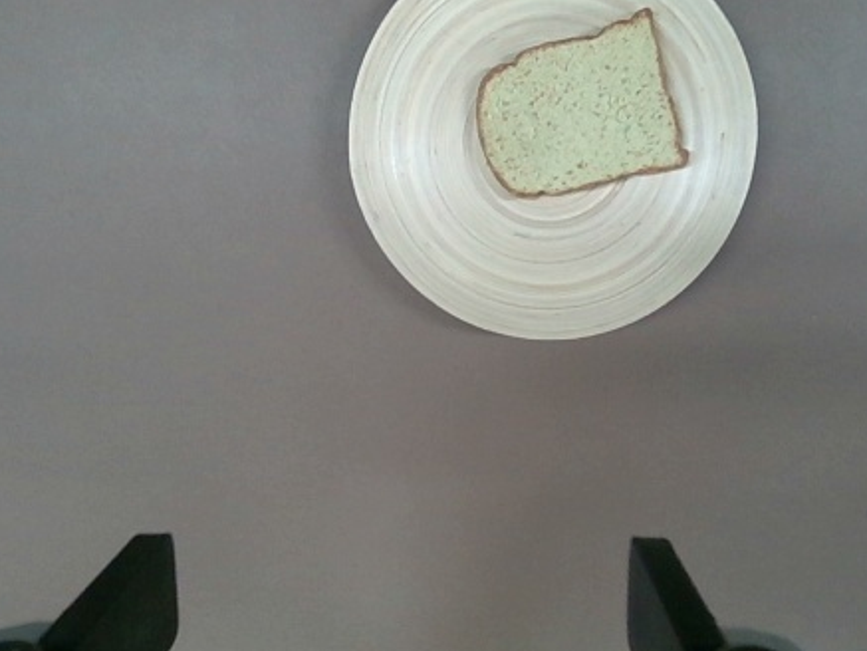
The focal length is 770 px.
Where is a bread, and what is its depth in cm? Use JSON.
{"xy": [574, 116], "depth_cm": 57.1}
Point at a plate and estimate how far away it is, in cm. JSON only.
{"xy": [566, 264], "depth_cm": 60.4}
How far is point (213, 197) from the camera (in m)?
0.626
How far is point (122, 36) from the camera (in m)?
0.604
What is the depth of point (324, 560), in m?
0.680
